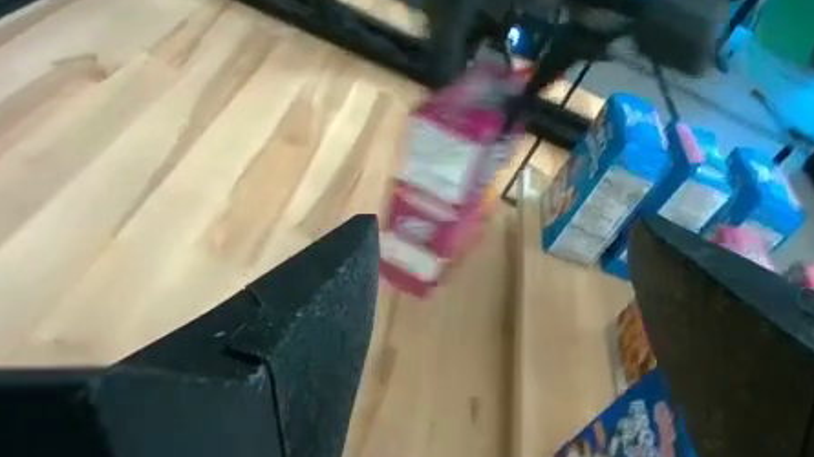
Q1. How far off is the pink Raisin Bran cereal box at <460, 145> from the hand's fingertips, in cm? Just the number.
A1. 18.2

Q2. Determine if the end effector, advanced 10 cm along its pointing direction, would still be short of the blue box at <610, 172>.
A2. Yep

Q3. The gripper must shift which way to line up with the blue box at <610, 172>, left or right?
A3. right

